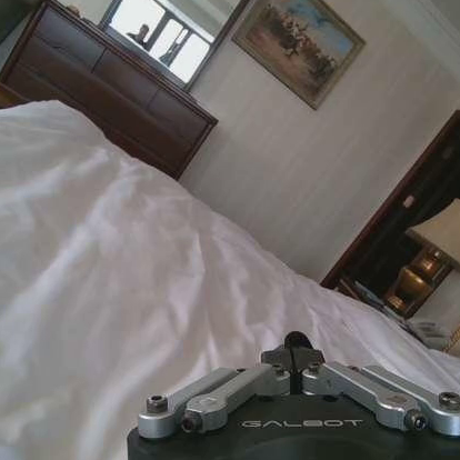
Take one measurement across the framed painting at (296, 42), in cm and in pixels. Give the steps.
Real span ~ 60.0 cm
Endpoints: (271, 72), (327, 6)
Span in pixels = sqrt((327 - 271)**2 + (72 - 6)**2) = 87 px
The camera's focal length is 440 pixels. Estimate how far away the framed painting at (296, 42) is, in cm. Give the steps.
Distance = focal length * real span / span in pixels = 440 * 60.0 / 87 = 303.4 cm
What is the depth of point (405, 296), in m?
2.53
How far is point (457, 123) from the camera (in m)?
3.44
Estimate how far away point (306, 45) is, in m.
3.15
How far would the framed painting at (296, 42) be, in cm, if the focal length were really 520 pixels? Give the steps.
Distance = focal length * real span / span in pixels = 520 * 60.0 / 87 = 358.6 cm
